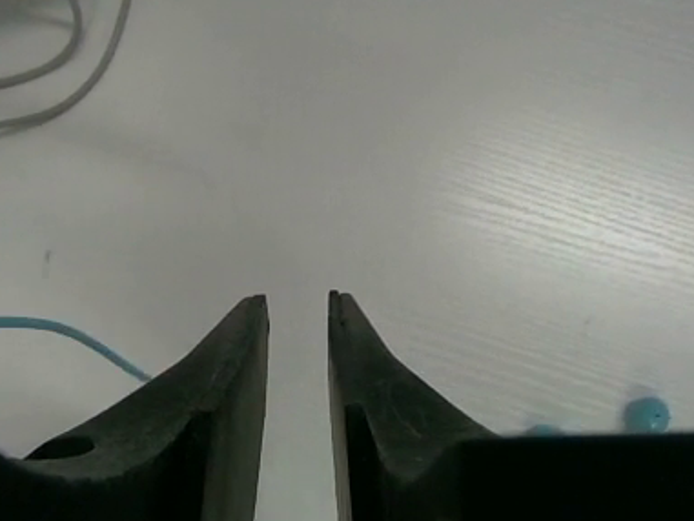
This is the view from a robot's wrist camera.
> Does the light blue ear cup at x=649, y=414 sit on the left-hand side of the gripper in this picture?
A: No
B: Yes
A
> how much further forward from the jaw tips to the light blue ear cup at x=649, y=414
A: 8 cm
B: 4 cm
B
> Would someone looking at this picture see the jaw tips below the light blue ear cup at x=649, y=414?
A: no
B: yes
A
